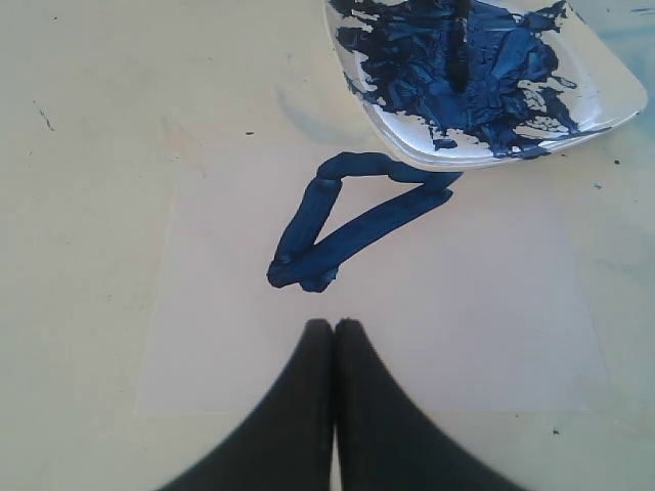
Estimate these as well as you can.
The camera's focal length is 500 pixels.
the surface at (98,233) depth estimate (centimeters) = 37.2
camera proximity the surface at (624,451) vs the surface at (99,158) = surface at (624,451)
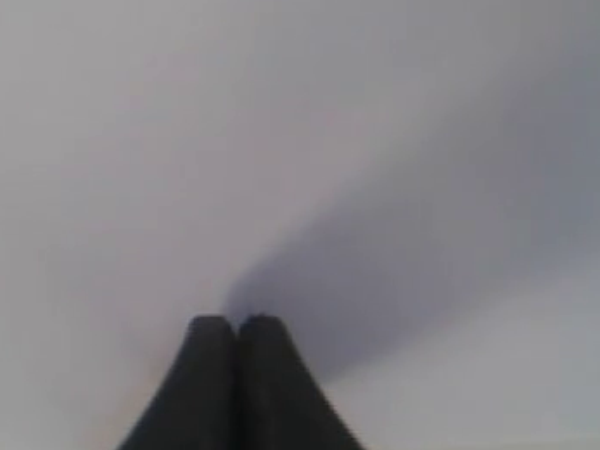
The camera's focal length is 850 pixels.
the surface at (448,435) depth estimate (centimeters) = 14.6
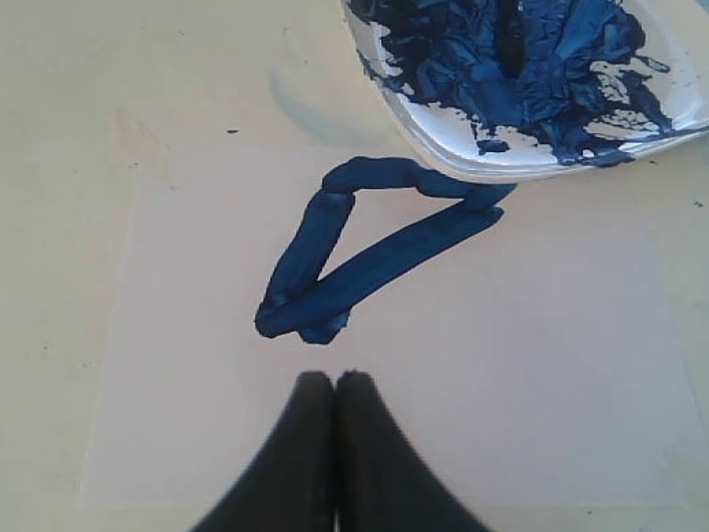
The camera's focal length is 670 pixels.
the surface at (228,527) depth estimate (centimeters) = 7.2
